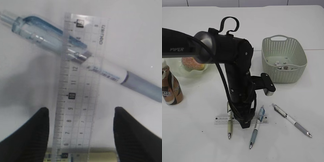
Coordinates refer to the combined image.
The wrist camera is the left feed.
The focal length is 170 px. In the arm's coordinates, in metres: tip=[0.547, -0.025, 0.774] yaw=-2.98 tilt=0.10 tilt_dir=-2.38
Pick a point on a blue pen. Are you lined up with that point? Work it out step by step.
Blue pen: pixel (85, 60)
Going straight down, the gripper lands at: (80, 111)
Offset right in the picture ≈ 0.004 m
Offset up in the picture ≈ 0.041 m
Picture right, in the arm's axes = (cos(yaw), sin(yaw)) = (cos(-2.98), sin(-2.98)) = (-0.987, -0.161)
Picture up, in the arm's axes = (-sin(yaw), cos(yaw)) = (0.161, -0.987)
Move = offset right × picture right + offset up × picture up = 0.004 × (-0.987, -0.161) + 0.041 × (0.161, -0.987) = (0.003, -0.041) m
Goal = tip + move = (0.547, -0.025) + (0.003, -0.041) = (0.550, -0.066) m
Length of the move = √(0.003² + (-0.041)²) = 0.041 m
Lined up (within 0.02 m)? 0.041 ≥ 0.02, so no
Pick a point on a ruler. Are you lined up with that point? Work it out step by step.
Ruler: pixel (80, 87)
Going straight down, the gripper lands at: (80, 111)
Offset right in the picture ≈ 0.000 m
Offset up in the picture ≈ 0.020 m
Picture right, in the arm's axes = (cos(yaw), sin(yaw)) = (cos(-2.98), sin(-2.98)) = (-0.987, -0.161)
Picture up, in the arm's axes = (-sin(yaw), cos(yaw)) = (0.161, -0.987)
Move = offset right × picture right + offset up × picture up = 0.000 × (-0.987, -0.161) + 0.020 × (0.161, -0.987) = (0.003, -0.020) m
Goal = tip + move = (0.547, -0.025) + (0.003, -0.020) = (0.550, -0.045) m
Length of the move = √(0.003² + (-0.020)²) = 0.02022 m
Lined up (within 0.02 m)? 0.02022 ≥ 0.02, so no
